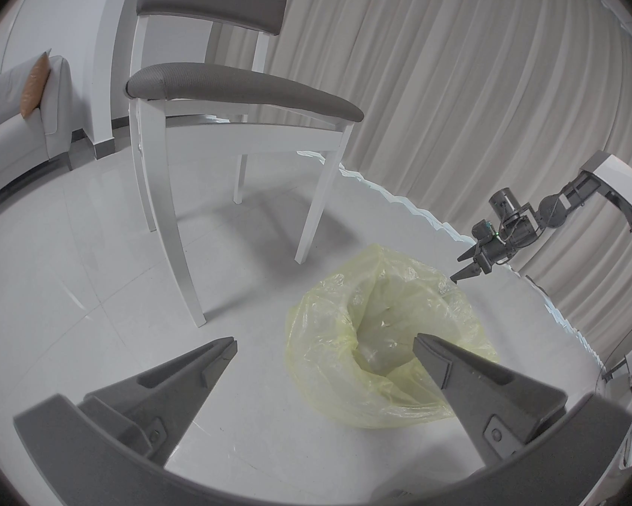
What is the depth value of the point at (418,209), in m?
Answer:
roughly 1.252 meters
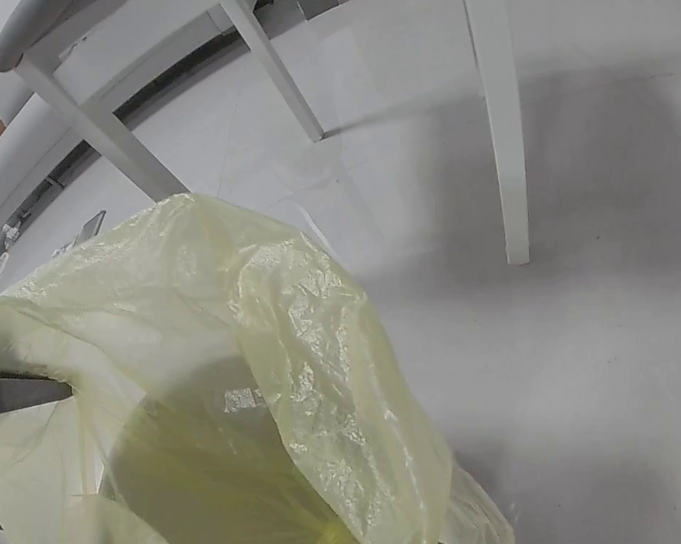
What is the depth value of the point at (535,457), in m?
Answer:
roughly 0.284 meters
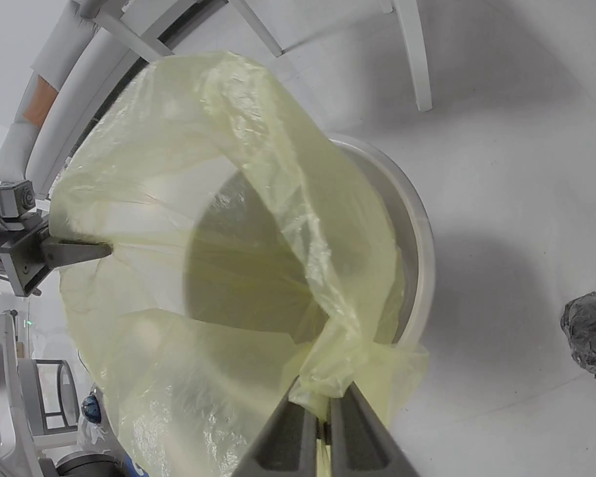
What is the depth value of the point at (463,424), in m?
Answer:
roughly 0.260 meters
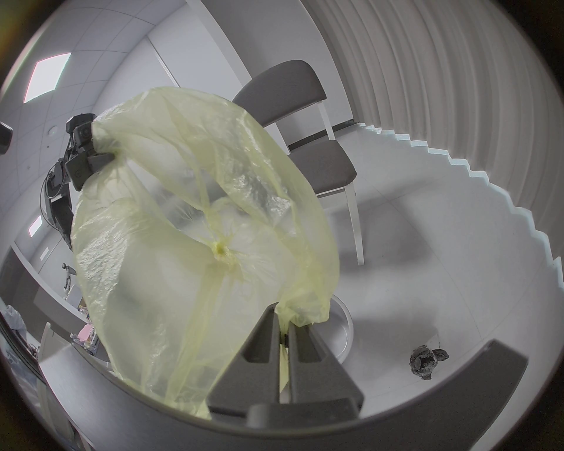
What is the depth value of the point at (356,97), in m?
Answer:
roughly 1.444 meters
